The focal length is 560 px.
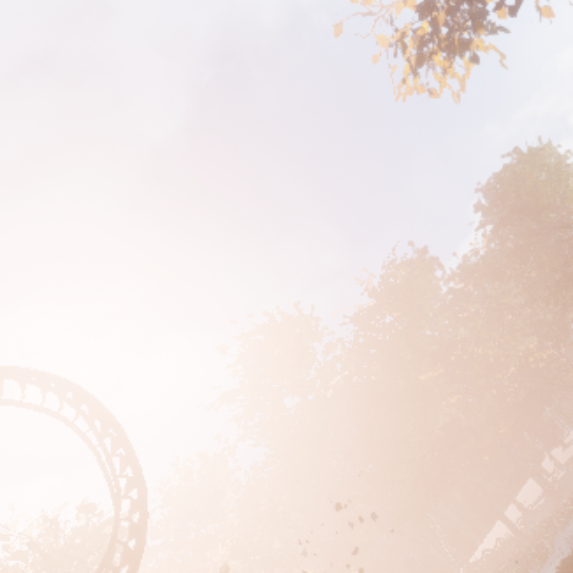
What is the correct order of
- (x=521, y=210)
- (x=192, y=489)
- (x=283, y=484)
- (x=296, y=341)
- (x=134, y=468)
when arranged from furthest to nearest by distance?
(x=296, y=341) → (x=283, y=484) → (x=192, y=489) → (x=521, y=210) → (x=134, y=468)

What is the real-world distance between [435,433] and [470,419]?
14.9ft

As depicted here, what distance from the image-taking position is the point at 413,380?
64.1 meters

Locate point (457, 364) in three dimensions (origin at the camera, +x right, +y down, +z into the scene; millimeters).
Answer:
(20699, 9057, 65754)

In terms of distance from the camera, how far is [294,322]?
7608cm

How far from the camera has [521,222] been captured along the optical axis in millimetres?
57103

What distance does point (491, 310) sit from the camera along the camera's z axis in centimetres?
6789

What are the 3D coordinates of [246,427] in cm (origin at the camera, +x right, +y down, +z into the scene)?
(-451, 1892, 8232)

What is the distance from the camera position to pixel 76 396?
81.8ft

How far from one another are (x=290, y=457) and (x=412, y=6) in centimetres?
4788

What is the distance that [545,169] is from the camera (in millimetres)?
57524

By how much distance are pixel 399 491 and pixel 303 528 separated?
11225 millimetres

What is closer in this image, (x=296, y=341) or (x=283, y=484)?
(x=283, y=484)

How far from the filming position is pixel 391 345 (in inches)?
2965

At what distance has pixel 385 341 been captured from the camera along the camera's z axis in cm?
7053

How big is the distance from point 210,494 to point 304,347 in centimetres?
1956

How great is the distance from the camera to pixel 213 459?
65.4 m

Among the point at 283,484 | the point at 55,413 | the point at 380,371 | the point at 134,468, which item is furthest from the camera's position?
the point at 380,371

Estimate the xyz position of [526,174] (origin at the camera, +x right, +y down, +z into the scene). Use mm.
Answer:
(26130, -12064, 56577)

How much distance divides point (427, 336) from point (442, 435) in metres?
12.6

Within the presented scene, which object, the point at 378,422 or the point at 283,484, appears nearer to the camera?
the point at 378,422

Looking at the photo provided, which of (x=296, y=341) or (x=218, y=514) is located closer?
(x=218, y=514)

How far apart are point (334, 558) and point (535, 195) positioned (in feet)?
150
